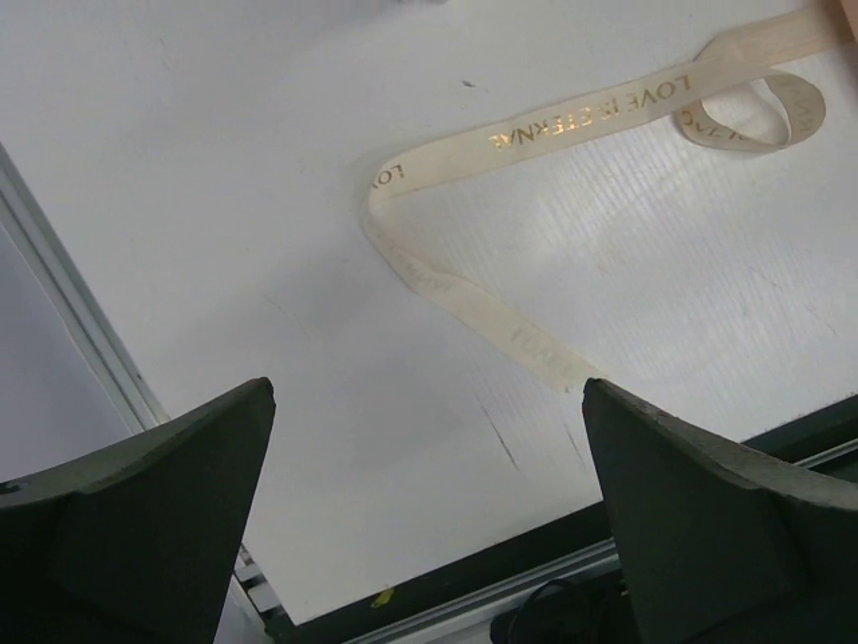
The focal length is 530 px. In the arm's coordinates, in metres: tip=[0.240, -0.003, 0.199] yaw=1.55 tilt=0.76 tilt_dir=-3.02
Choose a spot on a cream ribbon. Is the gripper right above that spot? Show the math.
Cream ribbon: at (740, 57)
Going straight down, the gripper lands at: (469, 317)
Gap right in the image ≈ 0.147 m
Gap up in the image ≈ 0.146 m
Image right, in the arm's axes = (cos(yaw), sin(yaw)) = (cos(1.55), sin(1.55)) = (0.021, 1.000)
Image up, in the arm's axes = (-sin(yaw), cos(yaw)) = (-1.000, 0.021)
Move = gap right · image right + gap up · image up = 0.147 · (0.021, 1.000) + 0.146 · (-1.000, 0.021) = (-0.143, 0.150) m
Goal = tip + move = (0.240, -0.003) + (-0.143, 0.150) = (0.097, 0.147) m
Length of the move = √((-0.143)² + 0.150²) = 0.207 m
Lined up (within 0.02 m)? 0.207 ≥ 0.02, so no
